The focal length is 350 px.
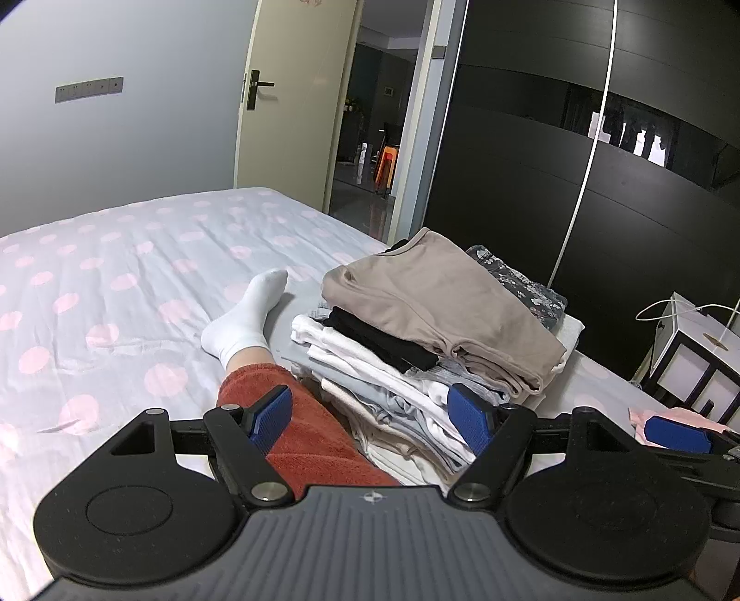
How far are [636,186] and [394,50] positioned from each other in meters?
4.50

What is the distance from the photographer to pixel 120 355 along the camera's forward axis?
45.7 centimetres

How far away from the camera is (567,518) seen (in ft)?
0.15

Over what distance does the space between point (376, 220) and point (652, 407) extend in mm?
2633

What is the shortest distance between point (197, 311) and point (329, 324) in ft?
1.13

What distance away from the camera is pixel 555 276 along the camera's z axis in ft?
5.15

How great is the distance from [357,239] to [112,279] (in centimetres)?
73.7

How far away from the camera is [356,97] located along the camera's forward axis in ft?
14.32

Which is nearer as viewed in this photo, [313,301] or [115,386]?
[115,386]

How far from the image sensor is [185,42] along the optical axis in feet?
4.17

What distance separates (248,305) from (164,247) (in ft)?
1.47

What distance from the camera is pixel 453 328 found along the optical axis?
1.139 ft

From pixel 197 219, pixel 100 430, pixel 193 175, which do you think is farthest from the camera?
pixel 193 175

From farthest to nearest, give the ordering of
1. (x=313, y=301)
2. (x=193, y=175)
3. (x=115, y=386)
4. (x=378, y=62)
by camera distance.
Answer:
1. (x=378, y=62)
2. (x=193, y=175)
3. (x=313, y=301)
4. (x=115, y=386)

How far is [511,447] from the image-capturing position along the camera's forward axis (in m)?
0.08

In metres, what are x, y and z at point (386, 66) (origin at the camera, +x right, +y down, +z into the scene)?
(0.211, -3.617, 4.253)

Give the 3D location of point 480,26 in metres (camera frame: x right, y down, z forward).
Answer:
(0.594, -1.551, 1.351)

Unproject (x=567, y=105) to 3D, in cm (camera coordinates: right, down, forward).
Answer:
(92.8, -96.4, 124.1)

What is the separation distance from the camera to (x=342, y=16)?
1730 millimetres

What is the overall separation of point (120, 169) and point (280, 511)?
2.10m

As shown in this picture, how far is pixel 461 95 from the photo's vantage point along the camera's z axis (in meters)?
1.61

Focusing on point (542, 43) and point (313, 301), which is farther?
point (542, 43)

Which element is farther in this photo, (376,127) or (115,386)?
(376,127)
